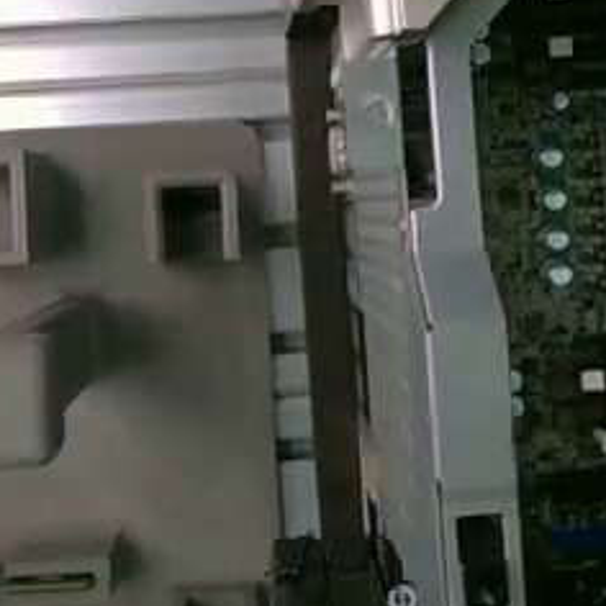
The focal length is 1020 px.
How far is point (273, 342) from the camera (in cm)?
38.1
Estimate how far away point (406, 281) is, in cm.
23.3
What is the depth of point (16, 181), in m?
0.335
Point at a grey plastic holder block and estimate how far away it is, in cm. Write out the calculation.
Position in the image: (3, 386)
Opposite edges: (14, 322), (14, 466)
Apparent span = 466 − 322 = 144 px
Real span ≈ 3.3 cm
Depth = focal length × real span / apparent span = 1020 × 3.3 / 144 = 23.4 cm
